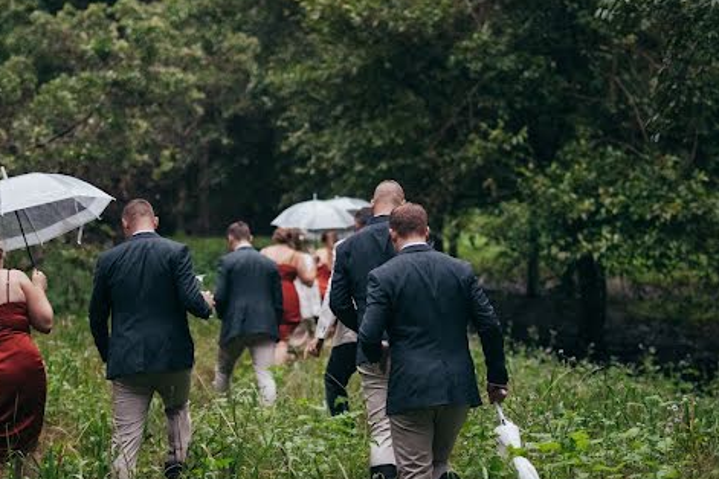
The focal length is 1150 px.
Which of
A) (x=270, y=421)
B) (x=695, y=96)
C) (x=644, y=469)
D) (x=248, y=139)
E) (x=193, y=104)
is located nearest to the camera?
(x=644, y=469)

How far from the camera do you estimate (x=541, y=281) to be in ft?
81.5

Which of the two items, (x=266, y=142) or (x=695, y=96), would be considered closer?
(x=695, y=96)

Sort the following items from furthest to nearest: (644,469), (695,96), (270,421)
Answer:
(695,96)
(270,421)
(644,469)

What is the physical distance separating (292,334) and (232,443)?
23.6ft

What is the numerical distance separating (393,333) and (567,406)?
3.41 metres

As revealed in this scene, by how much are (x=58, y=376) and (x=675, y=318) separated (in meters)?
15.0

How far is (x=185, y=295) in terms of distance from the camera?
719cm

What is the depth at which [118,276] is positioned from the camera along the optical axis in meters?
7.25

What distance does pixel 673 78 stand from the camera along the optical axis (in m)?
11.2

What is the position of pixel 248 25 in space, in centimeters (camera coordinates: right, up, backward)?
(-300, 576, -3133)

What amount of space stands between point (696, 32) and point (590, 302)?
10232 millimetres

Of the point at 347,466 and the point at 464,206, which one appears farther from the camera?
the point at 464,206

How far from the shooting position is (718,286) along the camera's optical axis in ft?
60.9

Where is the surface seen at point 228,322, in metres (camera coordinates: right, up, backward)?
(-1.19, -0.76, -10.43)

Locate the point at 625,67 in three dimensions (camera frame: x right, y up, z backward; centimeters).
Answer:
(434, 280, -1900)

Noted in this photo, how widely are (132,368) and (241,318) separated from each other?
3.25 meters

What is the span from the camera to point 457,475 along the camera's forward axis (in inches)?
267

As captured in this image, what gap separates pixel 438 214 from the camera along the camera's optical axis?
67.3 feet

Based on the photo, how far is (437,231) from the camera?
21110 mm

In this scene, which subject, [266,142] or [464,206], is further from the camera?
[266,142]

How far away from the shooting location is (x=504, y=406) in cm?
931

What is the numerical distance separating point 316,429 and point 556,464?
83.0 inches
